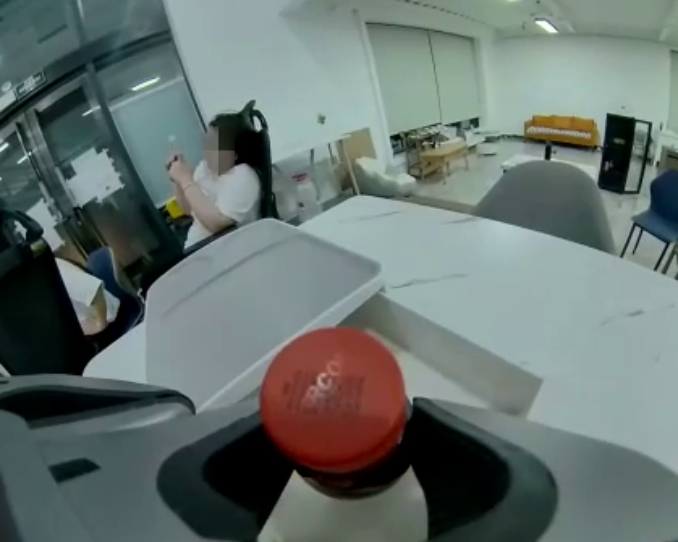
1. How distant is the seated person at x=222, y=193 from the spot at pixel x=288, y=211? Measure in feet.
roughly 5.2 feet
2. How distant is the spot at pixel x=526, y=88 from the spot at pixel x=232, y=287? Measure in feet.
roughly 21.6 feet
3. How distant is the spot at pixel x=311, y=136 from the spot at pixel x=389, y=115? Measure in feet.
roughly 4.9 feet
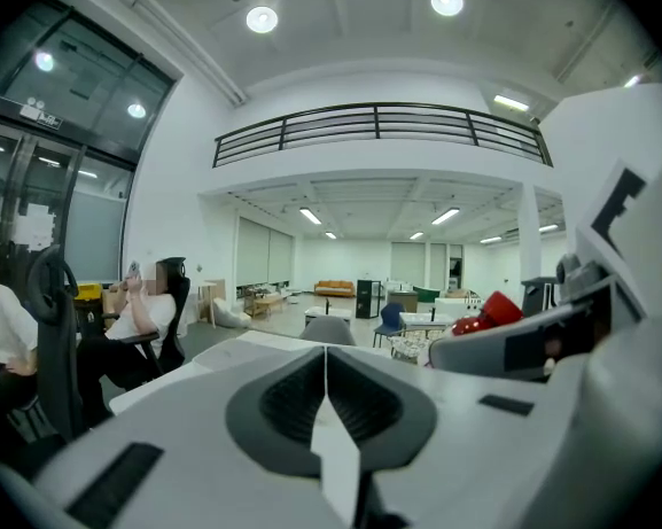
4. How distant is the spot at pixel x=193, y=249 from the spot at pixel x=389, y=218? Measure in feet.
roughly 15.2 feet
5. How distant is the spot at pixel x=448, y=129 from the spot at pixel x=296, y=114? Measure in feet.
roughly 7.8 feet
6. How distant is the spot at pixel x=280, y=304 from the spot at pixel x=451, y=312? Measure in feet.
roughly 14.9 feet
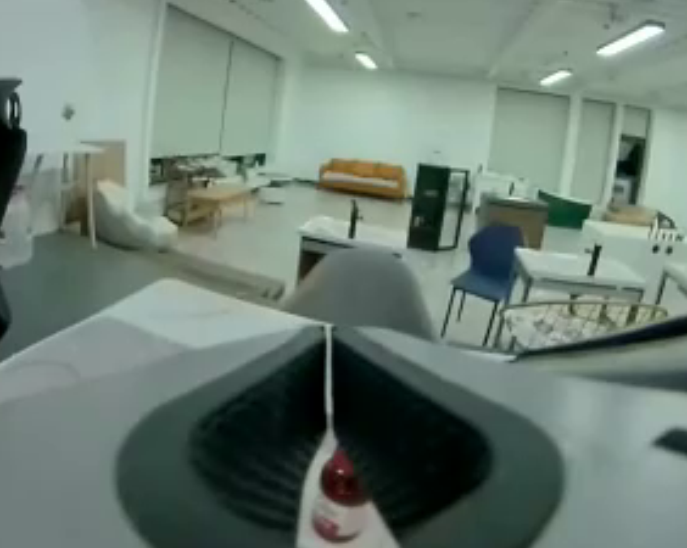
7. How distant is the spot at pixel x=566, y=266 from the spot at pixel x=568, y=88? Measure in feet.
roughly 13.8 feet
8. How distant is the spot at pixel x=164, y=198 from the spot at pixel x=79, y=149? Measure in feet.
roughly 6.0 feet
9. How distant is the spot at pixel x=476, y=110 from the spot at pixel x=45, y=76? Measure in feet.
roughly 16.9 feet
